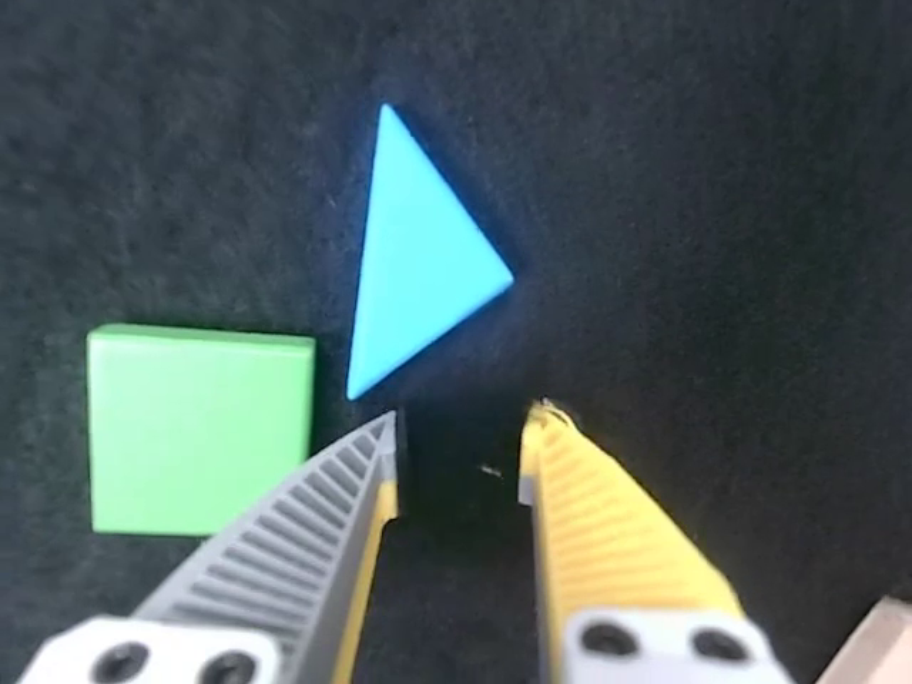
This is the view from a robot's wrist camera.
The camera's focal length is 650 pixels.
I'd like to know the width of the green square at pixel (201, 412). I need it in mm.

Around 35 millimeters, I'd say.

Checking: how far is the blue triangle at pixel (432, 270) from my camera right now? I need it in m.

About 0.104 meters.

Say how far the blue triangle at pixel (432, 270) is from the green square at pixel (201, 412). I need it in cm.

Straight line: 4.5 centimeters.

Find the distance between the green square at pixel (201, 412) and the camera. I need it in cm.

About 10.8 centimeters from the camera.

